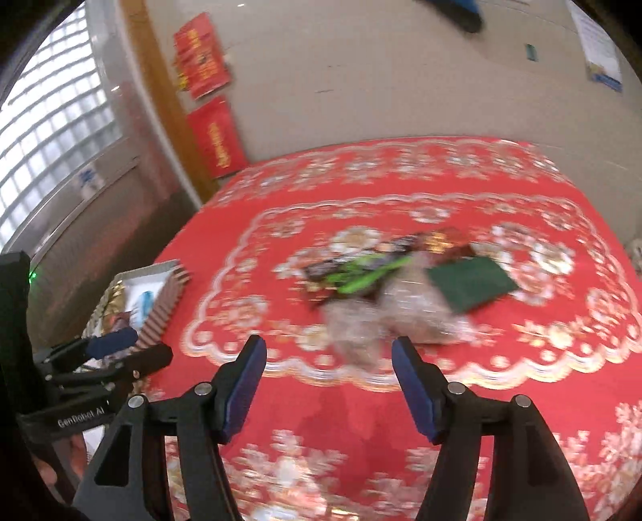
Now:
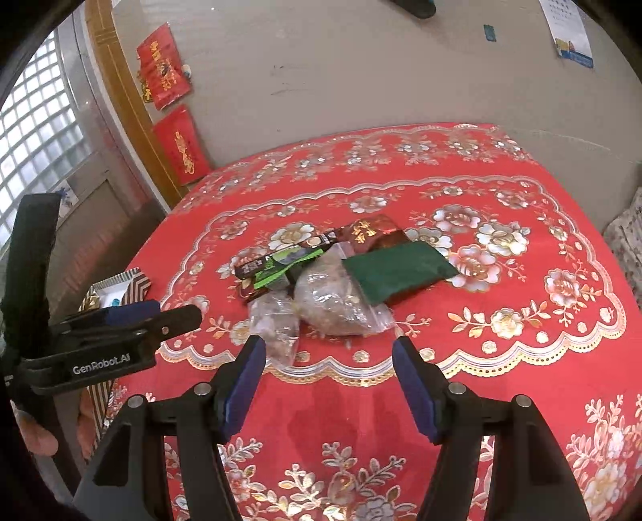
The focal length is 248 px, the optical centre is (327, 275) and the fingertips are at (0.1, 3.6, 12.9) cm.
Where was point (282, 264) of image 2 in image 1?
[367, 270]
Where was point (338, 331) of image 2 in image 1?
[425, 339]
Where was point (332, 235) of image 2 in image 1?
[403, 243]
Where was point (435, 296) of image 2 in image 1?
[503, 308]
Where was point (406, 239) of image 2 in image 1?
[472, 252]
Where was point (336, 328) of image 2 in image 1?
[426, 336]
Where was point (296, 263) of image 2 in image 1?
[383, 269]
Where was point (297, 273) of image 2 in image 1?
[383, 280]
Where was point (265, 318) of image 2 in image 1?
[352, 325]
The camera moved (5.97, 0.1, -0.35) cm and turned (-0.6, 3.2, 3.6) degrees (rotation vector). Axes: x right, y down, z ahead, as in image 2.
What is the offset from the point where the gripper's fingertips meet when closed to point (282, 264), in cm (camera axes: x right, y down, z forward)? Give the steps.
Match in image 1: (367, 270)
Lens distortion: small
Corrected for the turn = (367, 270) rotated by (0.6, -3.2, -3.6) degrees = (352, 265)
Parallax in x = 352 - 282 = 70 px
Pixels from centre = 352 - 327 = 25 px
Depth = (focal length · move right - pixels from centre · move ahead) / parallax = (248 · 5.97 - 25 · (-0.35)) / 70 = (1480.56 - (-8.75)) / 70 = 1489.31 / 70 = 21.3 cm
Right of the camera = (x - centre x) · depth / focal length = (282 - 327) · 21.3 / 248 = -3.9 cm
Down from the camera = (y - centre y) · depth / focal length = (264 - 275) · 21.3 / 248 = -0.9 cm
Offset = (right, down, depth) - fingertips = (-3.9, -0.9, 21.3) - (0.1, 3.6, 12.9) = (-4.0, -4.5, 8.4) cm
Between the fingers? no
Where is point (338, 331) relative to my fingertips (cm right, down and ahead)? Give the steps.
Match in image 1: (425, 339)
Lens distortion: too large to triangulate
Depth by eye ≈ 17.9 cm
Right of the camera = (x - centre x) · depth / focal length = (338 - 327) · 17.9 / 248 = 0.8 cm
Down from the camera = (y - centre y) · depth / focal length = (331 - 275) · 17.9 / 248 = 4.0 cm
Offset = (right, down, depth) - fingertips = (0.8, 4.0, 17.9) - (0.1, 3.6, 12.9) = (0.7, 0.4, 5.0) cm
Between the fingers? no
